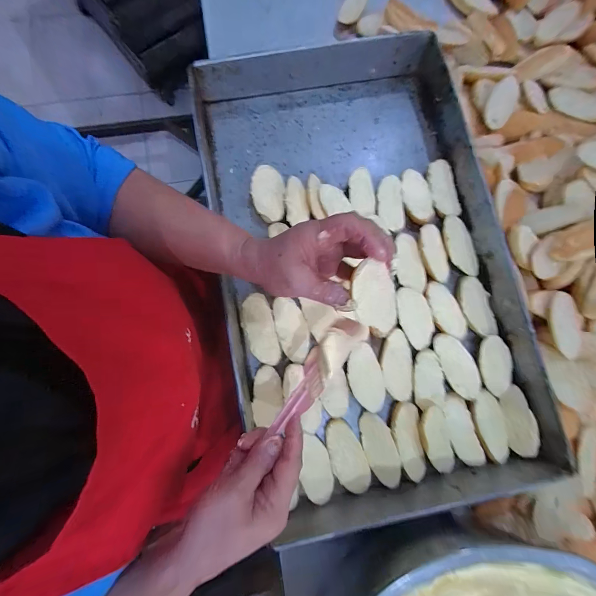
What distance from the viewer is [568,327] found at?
0.350 metres

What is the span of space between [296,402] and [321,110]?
443 mm

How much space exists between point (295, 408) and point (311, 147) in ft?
1.284

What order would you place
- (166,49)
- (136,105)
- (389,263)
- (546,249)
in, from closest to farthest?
(389,263) → (546,249) → (166,49) → (136,105)

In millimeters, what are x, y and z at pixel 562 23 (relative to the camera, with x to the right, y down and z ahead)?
(423, -440, 456)

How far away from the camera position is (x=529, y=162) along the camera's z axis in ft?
1.407

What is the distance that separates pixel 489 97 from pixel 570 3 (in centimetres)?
22.1

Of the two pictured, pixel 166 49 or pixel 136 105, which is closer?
pixel 166 49

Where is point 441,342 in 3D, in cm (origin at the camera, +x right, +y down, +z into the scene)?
(19.3, 6.0, 38.3)

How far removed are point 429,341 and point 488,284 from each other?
0.120m

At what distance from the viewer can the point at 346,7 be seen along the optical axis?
47.3cm

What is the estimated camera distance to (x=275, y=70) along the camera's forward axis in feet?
1.376

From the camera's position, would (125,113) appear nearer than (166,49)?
No

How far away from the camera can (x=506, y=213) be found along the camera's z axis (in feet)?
1.239

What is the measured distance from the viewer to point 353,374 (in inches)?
14.76

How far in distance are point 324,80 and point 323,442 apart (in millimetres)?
538

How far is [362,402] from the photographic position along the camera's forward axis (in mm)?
369

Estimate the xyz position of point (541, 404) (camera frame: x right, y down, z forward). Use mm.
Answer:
(299, 131, 351)

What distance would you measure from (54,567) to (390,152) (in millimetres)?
565

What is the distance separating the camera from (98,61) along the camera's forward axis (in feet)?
4.218

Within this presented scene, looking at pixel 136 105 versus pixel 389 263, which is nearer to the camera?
pixel 389 263

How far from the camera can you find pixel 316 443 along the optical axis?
14.34 inches

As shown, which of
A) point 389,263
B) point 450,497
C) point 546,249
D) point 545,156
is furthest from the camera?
point 545,156
